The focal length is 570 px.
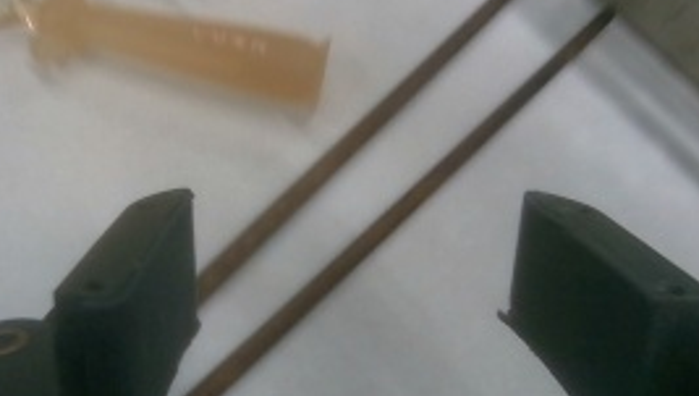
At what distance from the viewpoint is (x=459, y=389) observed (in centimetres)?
15.4

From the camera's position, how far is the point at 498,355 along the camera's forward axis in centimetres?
15.8

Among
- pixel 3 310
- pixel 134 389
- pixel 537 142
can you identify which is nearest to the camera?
pixel 134 389

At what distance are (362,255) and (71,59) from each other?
9.8 centimetres

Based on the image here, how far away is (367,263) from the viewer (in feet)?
0.514

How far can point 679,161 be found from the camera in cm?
18.2

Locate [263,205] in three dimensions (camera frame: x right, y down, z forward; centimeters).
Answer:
(-2.4, 0.2, 15.5)

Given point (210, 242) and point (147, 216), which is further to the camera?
point (210, 242)

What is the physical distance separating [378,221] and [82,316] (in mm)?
104

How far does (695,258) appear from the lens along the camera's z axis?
17.6 centimetres

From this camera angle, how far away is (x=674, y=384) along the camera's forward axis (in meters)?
0.071

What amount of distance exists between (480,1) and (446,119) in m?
0.042

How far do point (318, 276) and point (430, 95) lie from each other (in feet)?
0.208

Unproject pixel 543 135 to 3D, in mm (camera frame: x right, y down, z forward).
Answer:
(58, -19, 175)

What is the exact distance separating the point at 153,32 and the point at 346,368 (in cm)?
10.3

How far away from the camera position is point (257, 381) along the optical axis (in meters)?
0.145

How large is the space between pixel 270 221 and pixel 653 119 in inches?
4.84

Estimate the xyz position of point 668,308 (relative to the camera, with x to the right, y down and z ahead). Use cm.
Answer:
(3.6, 1.2, 6.8)

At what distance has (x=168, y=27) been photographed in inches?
5.84

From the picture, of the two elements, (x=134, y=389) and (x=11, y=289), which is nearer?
(x=134, y=389)

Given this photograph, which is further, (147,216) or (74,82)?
(74,82)

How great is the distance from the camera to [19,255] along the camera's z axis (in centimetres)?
14.0

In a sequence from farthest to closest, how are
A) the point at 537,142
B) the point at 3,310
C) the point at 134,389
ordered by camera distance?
1. the point at 537,142
2. the point at 3,310
3. the point at 134,389
